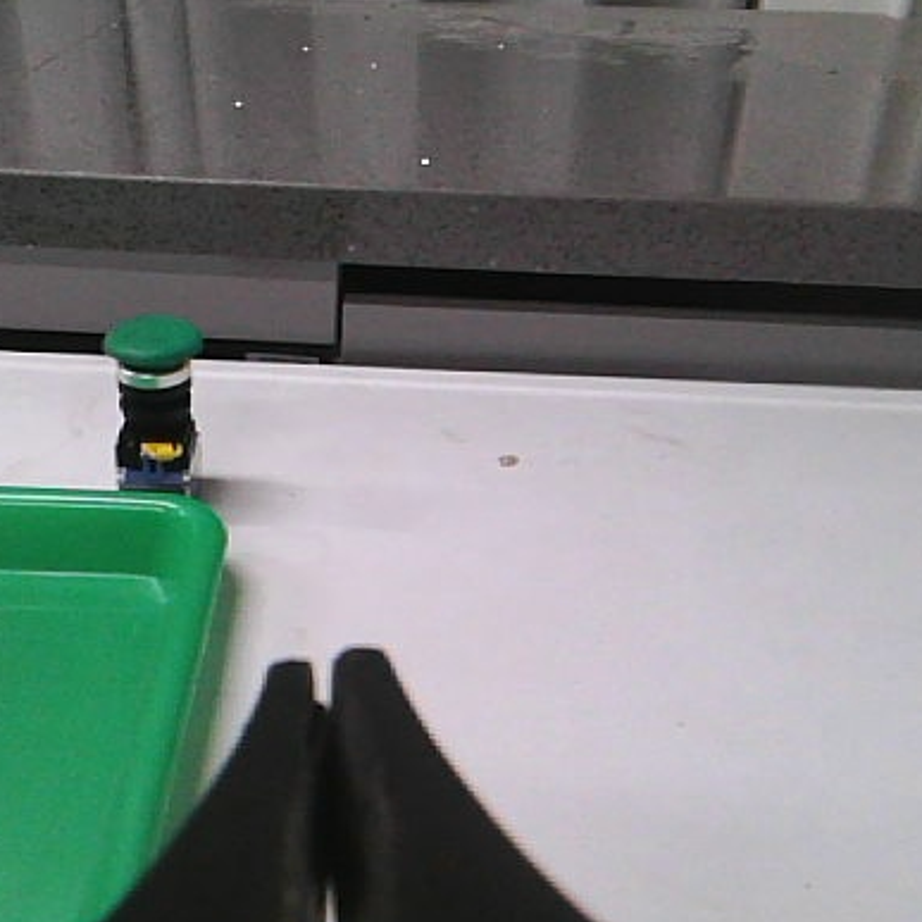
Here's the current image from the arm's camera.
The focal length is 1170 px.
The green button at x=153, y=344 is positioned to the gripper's left.
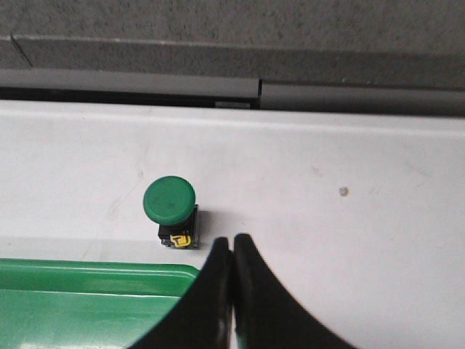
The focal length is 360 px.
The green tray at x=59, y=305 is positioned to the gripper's left.
